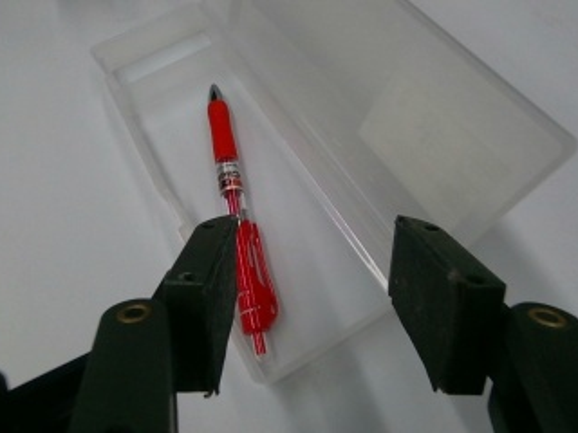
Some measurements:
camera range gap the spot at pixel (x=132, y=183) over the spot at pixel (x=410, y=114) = 6.6 centimeters.
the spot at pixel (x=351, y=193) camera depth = 19.2 centimeters.
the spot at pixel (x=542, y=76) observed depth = 21.5 centimeters.
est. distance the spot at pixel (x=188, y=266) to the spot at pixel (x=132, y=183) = 14.7 centimeters.
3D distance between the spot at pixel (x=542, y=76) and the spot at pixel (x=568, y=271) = 11.1 centimeters.
